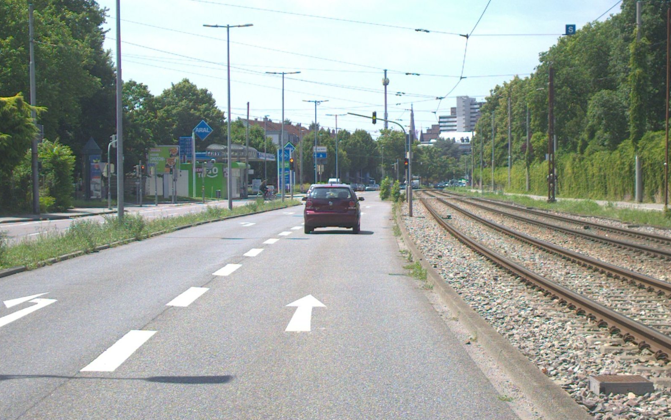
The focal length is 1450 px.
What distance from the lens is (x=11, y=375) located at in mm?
10945

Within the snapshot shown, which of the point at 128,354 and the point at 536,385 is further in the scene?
the point at 128,354

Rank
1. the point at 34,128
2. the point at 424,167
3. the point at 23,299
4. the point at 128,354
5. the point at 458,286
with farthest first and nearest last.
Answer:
the point at 34,128, the point at 424,167, the point at 458,286, the point at 23,299, the point at 128,354

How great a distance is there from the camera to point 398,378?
36.1ft

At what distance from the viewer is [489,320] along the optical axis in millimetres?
14760

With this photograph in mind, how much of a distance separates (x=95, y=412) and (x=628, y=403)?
11.1 ft

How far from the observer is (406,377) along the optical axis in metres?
11.1

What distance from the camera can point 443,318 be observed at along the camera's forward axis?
1645 centimetres

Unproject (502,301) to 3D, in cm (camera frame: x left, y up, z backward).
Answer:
(-203, -110, -1773)

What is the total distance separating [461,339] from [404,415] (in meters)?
4.71

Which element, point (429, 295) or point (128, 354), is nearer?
point (128, 354)

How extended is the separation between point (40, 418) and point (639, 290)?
1265 cm

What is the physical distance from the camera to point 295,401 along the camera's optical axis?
9883 mm

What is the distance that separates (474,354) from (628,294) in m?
7.11

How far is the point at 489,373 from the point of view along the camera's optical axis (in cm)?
1128

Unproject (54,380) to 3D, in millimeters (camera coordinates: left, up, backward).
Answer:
(2059, -1237, -10625)

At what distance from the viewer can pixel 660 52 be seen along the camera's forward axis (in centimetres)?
7516

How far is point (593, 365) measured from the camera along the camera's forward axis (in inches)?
439

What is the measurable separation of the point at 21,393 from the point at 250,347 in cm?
335

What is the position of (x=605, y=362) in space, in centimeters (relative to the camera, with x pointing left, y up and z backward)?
(-210, -117, -1127)

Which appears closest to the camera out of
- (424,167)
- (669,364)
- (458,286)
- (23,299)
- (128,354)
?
(669,364)

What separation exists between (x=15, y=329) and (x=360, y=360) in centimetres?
402

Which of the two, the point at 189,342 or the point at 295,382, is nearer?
the point at 295,382
